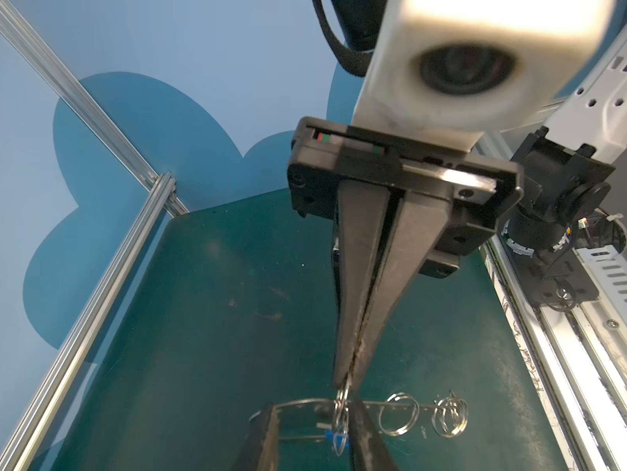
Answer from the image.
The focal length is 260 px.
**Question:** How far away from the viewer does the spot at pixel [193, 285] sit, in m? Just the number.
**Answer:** 0.552

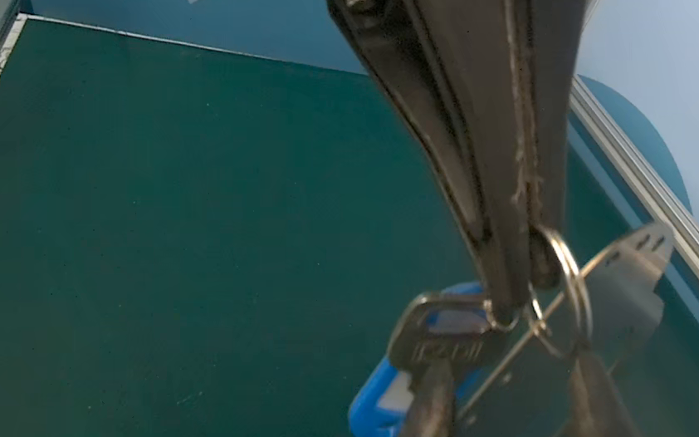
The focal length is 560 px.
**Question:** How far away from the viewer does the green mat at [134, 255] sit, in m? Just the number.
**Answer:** 0.508

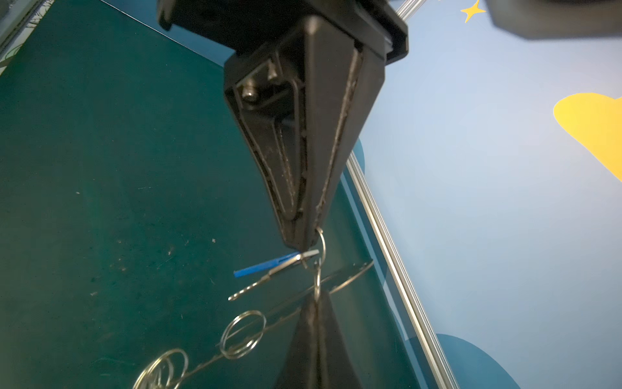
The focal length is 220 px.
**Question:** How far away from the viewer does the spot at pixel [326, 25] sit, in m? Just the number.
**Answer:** 0.071

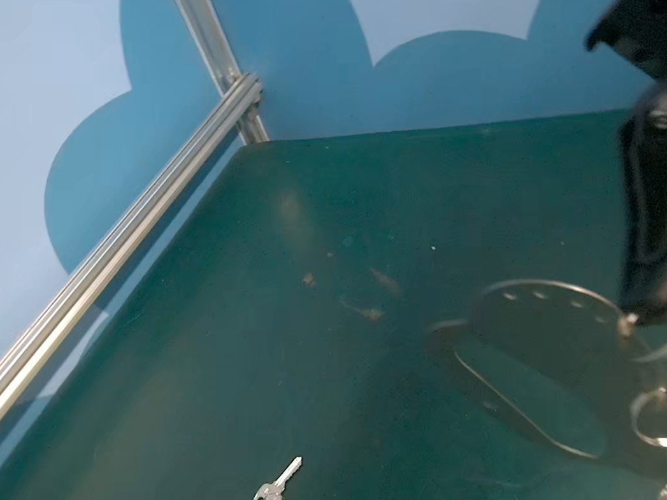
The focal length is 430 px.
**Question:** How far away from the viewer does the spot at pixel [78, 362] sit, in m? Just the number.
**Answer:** 0.547

